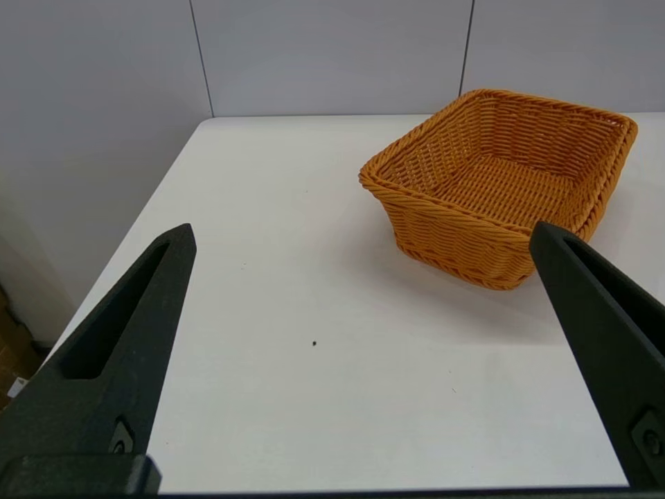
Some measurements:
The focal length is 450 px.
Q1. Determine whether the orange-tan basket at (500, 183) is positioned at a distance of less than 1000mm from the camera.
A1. Yes

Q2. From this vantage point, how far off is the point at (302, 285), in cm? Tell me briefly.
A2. In this image, the depth of the point at (302, 285) is roughly 42.3cm.

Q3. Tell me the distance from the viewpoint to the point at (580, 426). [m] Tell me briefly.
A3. The distance from the camera to the point at (580, 426) is 0.306m.

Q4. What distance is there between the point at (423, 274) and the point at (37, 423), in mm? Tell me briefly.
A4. Measured point to point, the point at (423, 274) and the point at (37, 423) are 390mm apart.

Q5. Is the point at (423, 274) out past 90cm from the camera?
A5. No

